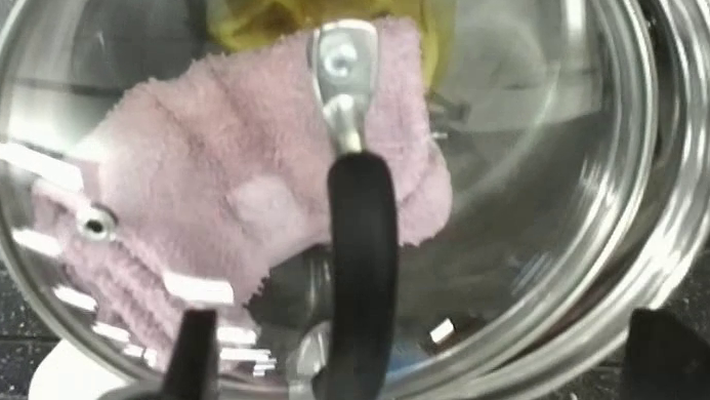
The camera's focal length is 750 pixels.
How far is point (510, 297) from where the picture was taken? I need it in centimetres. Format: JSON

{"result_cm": 24.6}

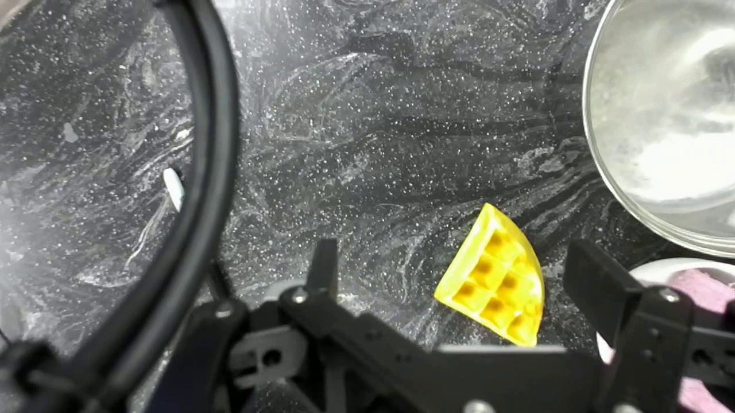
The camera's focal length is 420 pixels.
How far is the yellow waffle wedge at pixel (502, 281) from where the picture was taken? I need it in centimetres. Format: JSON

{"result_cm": 30.4}

